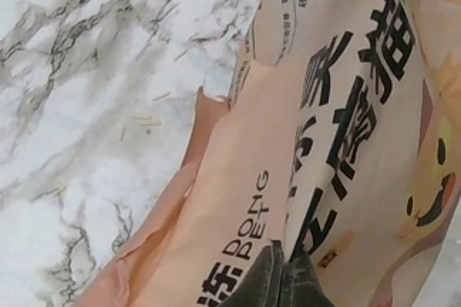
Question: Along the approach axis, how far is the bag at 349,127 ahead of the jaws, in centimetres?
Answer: 3.0 cm.

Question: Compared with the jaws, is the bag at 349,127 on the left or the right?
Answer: Right.

